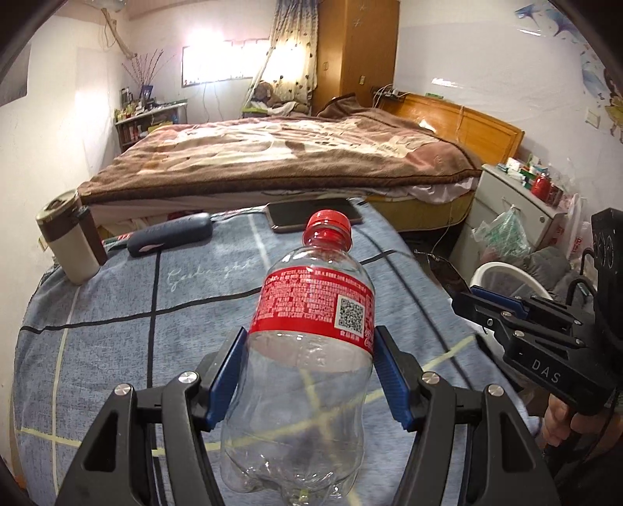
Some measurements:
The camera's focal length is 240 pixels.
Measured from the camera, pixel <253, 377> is 0.086 m away.
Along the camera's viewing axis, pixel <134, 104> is 1.531 m out.
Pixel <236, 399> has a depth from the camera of 0.086 m.
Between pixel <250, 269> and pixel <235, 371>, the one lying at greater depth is pixel <250, 269>.
